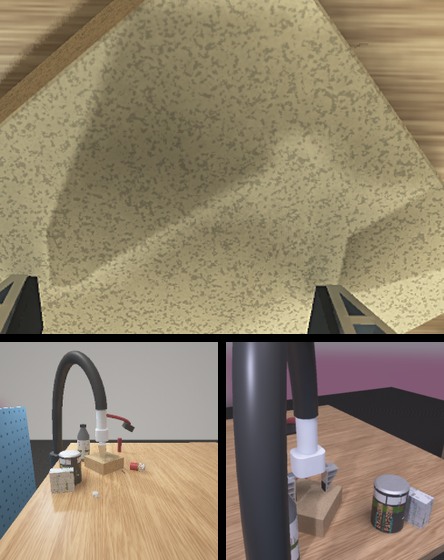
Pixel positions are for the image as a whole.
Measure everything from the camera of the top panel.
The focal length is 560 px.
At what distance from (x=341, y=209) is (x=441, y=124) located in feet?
0.221

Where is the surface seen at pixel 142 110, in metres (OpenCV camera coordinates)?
(-0.018, -0.013, 0.126)

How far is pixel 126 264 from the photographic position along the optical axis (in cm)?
14.7

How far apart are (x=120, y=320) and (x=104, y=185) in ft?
0.146

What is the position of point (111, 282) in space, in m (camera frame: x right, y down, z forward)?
(-0.030, 0.031, 0.150)

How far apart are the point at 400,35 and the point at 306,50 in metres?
0.065

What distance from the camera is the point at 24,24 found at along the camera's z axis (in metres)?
0.164

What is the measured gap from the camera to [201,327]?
0.159 meters

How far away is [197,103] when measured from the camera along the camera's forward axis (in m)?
0.126

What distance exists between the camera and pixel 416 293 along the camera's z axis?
15.7cm

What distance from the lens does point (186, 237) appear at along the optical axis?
14.4 centimetres

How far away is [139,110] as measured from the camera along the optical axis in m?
0.126

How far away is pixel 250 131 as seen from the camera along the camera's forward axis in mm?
130
